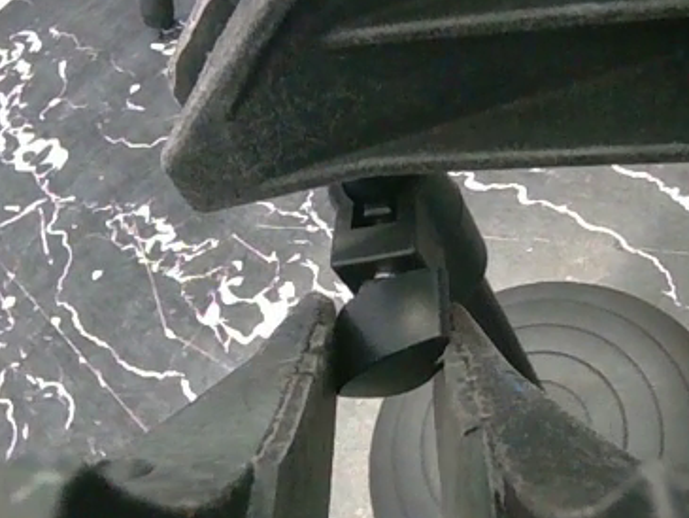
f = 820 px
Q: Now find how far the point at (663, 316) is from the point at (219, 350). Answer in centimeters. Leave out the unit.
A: 16.7
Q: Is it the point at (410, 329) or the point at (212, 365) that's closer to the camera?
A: point at (410, 329)
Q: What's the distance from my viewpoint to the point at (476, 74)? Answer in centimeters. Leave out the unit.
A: 10.4
